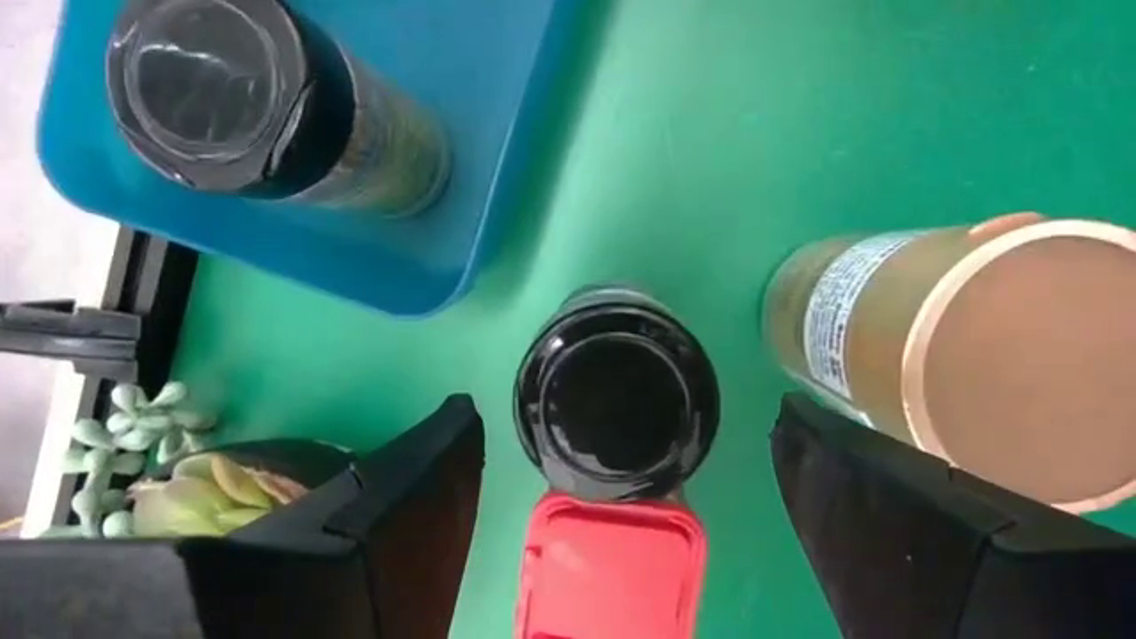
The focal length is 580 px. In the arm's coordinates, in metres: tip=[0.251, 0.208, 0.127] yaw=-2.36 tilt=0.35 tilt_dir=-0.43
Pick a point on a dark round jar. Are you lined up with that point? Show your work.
Dark round jar: at (618, 394)
Spot straight below the gripper: (628, 414)
Gap right in the picture ≈ -0.001 m
Gap up in the picture ≈ 0.004 m
Picture right, in the arm's axes = (cos(yaw), sin(yaw)) = (cos(-2.36), sin(-2.36)) = (-0.710, -0.704)
Picture up, in the arm's axes = (-sin(yaw), cos(yaw)) = (0.704, -0.710)
Move = gap right · picture right + gap up · picture up = -0.001 · (-0.710, -0.704) + 0.004 · (0.704, -0.710) = (0.004, -0.002) m
Target = tip + move = (0.251, 0.208) + (0.004, -0.002) = (0.255, 0.206) m
Length of the move = √(0.004² + (-0.002)²) = 0.004 m
Lined up (within 0.02 m)? 0.004 < 0.02, so yes
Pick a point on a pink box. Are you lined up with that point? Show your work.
Pink box: at (609, 567)
Spot straight below the gripper: (628, 414)
Gap right in the picture ≈ -0.005 m
Gap up in the picture ≈ -0.045 m
Picture right, in the arm's axes = (cos(yaw), sin(yaw)) = (cos(-2.36), sin(-2.36)) = (-0.710, -0.704)
Picture up, in the arm's axes = (-sin(yaw), cos(yaw)) = (0.704, -0.710)
Move = gap right · picture right + gap up · picture up = -0.005 · (-0.710, -0.704) + (-0.045) · (0.704, -0.710) = (-0.028, 0.035) m
Target = tip + move = (0.251, 0.208) + (-0.028, 0.035) = (0.223, 0.243) m
Length of the move = √((-0.028)² + 0.035²) = 0.045 m
Lined up (within 0.02 m)? 0.045 ≥ 0.02, so no
